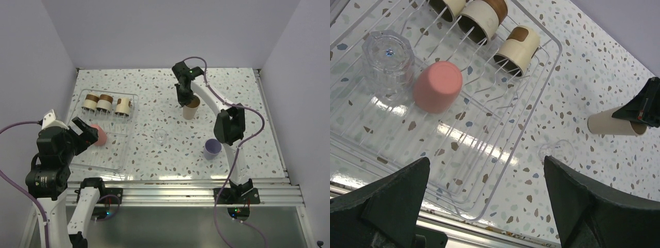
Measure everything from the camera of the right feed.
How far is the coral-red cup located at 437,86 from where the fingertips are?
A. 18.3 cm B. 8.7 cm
A. 18.3 cm
